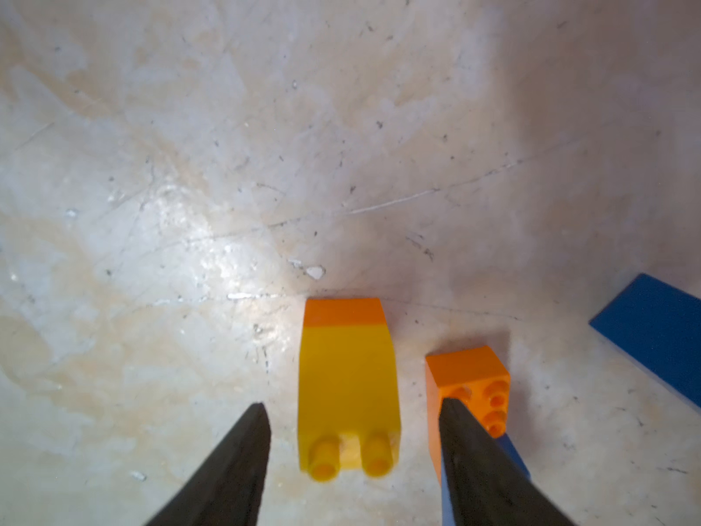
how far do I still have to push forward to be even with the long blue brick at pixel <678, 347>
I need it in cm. It's 2.4 centimetres.
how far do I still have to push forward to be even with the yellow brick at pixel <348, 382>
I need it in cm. It's 0.6 centimetres.
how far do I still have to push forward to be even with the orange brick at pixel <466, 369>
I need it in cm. It's 3.5 centimetres.
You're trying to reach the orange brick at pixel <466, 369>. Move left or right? Going by the photo, right.
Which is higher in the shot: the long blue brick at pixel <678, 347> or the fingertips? In the shot, the long blue brick at pixel <678, 347> appears higher than the fingertips.
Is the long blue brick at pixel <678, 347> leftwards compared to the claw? no
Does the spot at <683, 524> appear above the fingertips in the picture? No.
